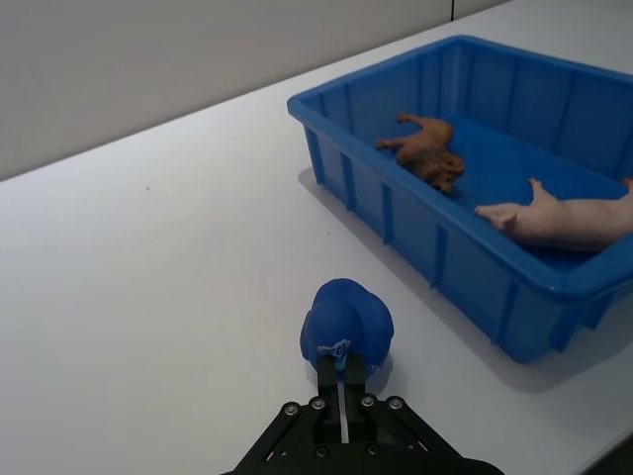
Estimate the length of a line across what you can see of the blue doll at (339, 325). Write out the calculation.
Physical span ≈ 4.1 cm
Edges: (306, 317), (392, 338)
Span in the image = √((392 - 306)² + (338 - 317)²) = 89 px
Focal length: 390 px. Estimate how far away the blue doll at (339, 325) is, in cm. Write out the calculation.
Distance from the camera = focal length · physical span / span in the image = 390 · 4.1 / 89 = 18.0 cm
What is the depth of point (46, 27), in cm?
37.3
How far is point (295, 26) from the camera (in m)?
0.49
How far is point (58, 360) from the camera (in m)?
0.21
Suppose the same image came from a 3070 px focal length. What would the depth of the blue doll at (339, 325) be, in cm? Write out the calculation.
Distance from the camera = focal length · physical span / span in the image = 3070 · 4.1 / 89 = 141.4 cm
